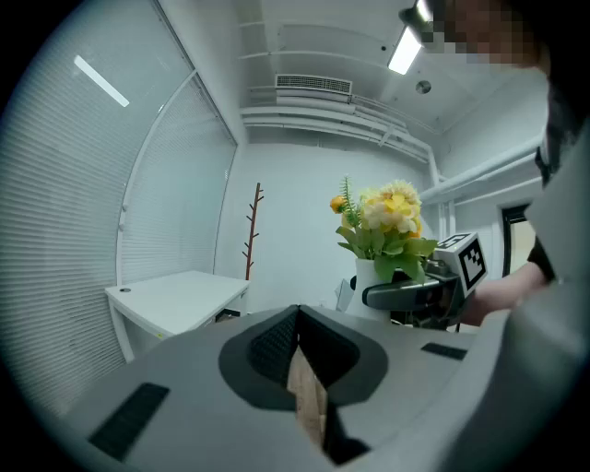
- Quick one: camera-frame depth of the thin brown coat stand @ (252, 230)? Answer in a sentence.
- That's 4.3 feet.
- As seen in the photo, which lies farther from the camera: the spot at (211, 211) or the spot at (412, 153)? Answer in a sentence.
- The spot at (412, 153) is the more distant one.
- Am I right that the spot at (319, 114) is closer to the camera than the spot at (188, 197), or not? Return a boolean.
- False
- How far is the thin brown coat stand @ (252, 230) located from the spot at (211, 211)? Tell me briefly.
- About 1.6 feet.
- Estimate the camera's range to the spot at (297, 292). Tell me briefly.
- Maybe 5.3 feet.
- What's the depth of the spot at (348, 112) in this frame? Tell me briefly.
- Maybe 4.3 feet.
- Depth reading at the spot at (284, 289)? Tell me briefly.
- Close to 5.3 feet.
